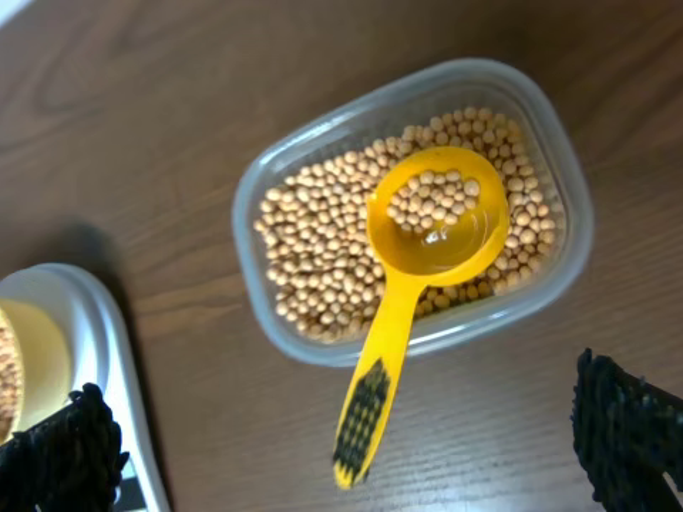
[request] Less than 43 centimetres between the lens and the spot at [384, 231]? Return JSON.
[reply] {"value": true}
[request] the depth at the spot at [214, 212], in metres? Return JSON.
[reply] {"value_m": 0.334}
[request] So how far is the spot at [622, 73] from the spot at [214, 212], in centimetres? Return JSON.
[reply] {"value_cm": 26.6}
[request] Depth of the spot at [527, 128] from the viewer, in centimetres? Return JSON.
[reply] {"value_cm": 20.9}
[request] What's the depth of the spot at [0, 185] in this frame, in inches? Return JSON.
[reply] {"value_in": 16.7}
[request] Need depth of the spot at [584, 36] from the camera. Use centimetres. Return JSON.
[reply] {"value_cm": 25.7}
